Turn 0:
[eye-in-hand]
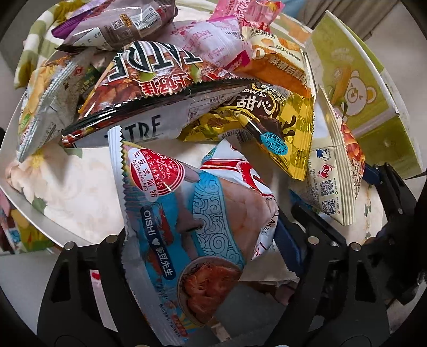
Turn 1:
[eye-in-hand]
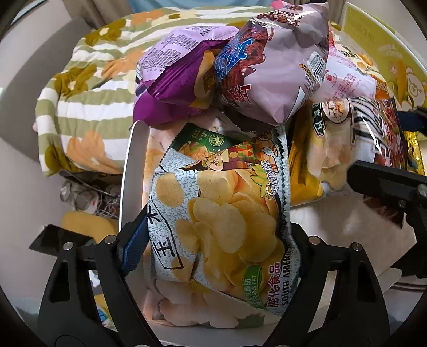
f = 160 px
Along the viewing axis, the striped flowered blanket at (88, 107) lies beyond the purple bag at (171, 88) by 41.3 centimetres.
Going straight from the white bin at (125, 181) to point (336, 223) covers 18.8 centimetres.
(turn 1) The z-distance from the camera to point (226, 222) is 7.5 centimetres.
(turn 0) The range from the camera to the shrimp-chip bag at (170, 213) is 7.3 centimetres.
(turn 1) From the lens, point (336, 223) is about 11.6 centimetres away.
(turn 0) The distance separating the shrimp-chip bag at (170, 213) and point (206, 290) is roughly 4.8 centimetres.
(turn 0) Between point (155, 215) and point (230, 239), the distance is 3.9 centimetres.
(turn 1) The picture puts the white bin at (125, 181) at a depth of 11.3 centimetres.
